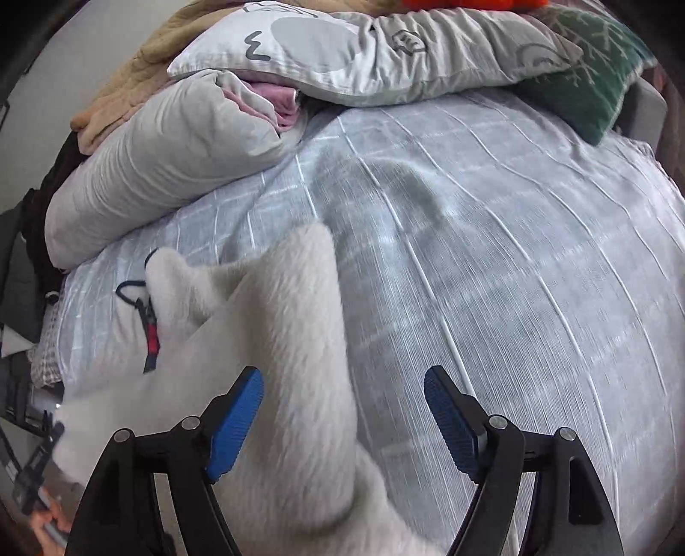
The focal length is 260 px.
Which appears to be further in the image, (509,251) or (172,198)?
(172,198)

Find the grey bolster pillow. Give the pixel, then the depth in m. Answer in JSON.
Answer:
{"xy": [162, 170], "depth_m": 0.251}

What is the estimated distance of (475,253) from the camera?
0.161 meters

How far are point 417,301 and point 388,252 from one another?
0.152 feet

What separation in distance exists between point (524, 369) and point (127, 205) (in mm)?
493

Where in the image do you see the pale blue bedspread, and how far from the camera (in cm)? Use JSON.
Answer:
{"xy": [492, 256], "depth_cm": 15.6}

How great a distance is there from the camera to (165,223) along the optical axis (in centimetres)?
34.6

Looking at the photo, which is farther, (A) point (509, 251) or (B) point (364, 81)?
(B) point (364, 81)

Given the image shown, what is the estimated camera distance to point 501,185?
0.190 m

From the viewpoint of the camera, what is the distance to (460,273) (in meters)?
0.160

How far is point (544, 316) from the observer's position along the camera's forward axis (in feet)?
0.410

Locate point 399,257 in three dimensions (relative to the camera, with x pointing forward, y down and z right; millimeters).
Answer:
(186, -29, 40)

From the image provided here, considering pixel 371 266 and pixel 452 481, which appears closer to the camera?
pixel 452 481

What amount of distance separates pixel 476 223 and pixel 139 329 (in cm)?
38.4

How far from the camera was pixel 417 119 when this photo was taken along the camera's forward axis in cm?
27.9

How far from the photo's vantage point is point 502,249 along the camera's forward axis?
0.154 m

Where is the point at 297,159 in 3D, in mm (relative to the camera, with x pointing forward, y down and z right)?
(297, -174, -56)

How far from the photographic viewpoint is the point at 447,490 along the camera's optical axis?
10.8cm

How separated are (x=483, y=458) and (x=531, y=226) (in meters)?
0.167
